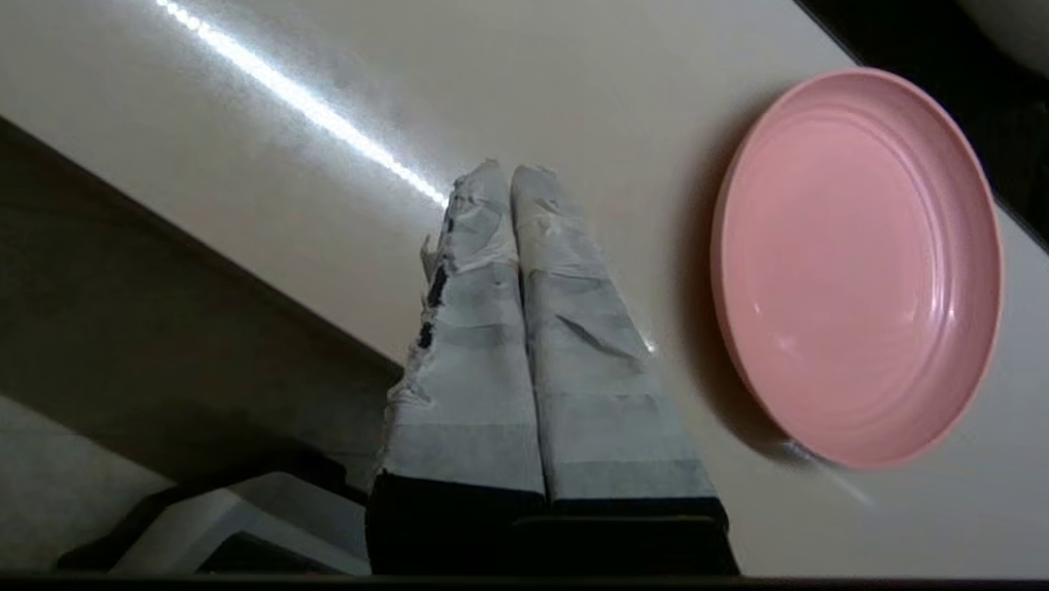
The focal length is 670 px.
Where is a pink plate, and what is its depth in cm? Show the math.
Pixel: (857, 242)
Opposite edges: (856, 68), (856, 466)
Size in pixels = 466 - 68 = 398 px
Actual size ≈ 20.2 cm
Distance from the camera = focal length × actual size / size in pixels = 670 × 20.2 / 398 = 34.0 cm
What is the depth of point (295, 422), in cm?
113.0
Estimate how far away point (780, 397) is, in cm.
32.8
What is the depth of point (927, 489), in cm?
38.5
